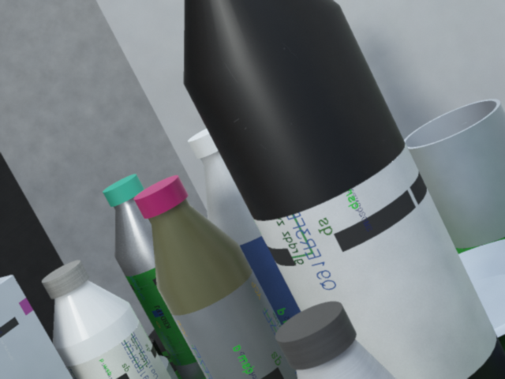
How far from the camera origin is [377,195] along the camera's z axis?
493 mm

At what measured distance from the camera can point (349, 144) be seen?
1.598 feet

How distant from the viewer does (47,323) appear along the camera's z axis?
196.9 cm

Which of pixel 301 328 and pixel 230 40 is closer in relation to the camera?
pixel 301 328

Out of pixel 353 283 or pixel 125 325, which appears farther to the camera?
pixel 125 325

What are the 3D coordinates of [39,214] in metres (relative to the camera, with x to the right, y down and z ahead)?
(-0.810, 0.094, 3.879)

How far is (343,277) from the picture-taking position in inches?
19.67

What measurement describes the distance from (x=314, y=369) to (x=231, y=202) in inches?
11.11

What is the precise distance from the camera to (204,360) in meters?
0.614

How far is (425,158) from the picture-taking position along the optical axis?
78.3 centimetres

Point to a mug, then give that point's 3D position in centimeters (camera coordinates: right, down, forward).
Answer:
[465,170], at (16.1, -1.5, 77.2)

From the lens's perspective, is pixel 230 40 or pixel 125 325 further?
pixel 125 325

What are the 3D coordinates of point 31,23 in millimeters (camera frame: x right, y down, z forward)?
(-821, -619, 3809)

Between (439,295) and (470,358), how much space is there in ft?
0.124

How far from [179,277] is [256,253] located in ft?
0.303

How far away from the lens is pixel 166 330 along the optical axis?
0.805 metres

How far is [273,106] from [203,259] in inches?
5.77

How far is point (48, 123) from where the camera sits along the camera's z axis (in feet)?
12.655
